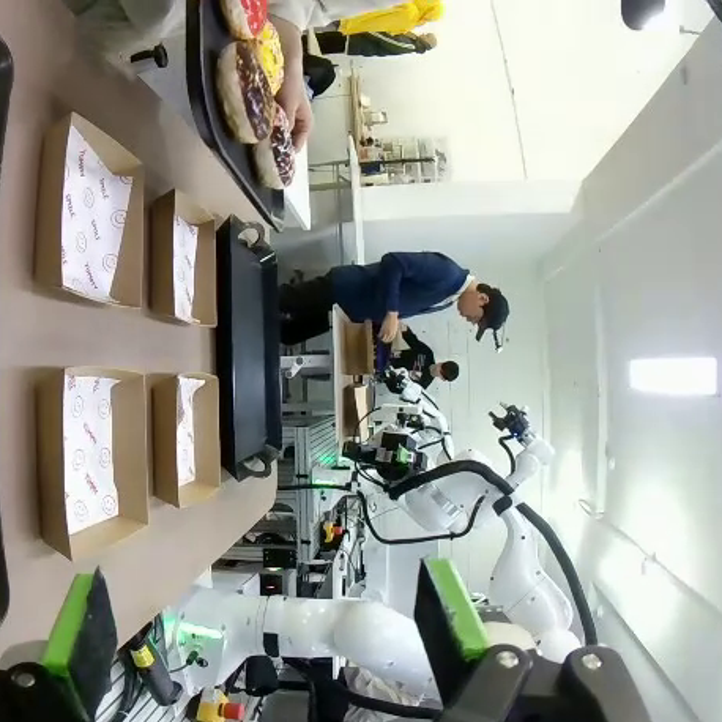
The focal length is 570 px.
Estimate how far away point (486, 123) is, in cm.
404.9
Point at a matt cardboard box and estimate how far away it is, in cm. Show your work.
Position in the image: (90, 409)
Opposite edges: (91, 367), (96, 551)
Size in the image = √((96 − 91)² + (551 − 367)²) = 184 px
Real size ≈ 16.1 cm
Distance from the camera = focal length × real size ÷ size in the image = 570 × 16.1 ÷ 184 = 49.9 cm
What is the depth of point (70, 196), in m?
0.45
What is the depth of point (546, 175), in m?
3.94
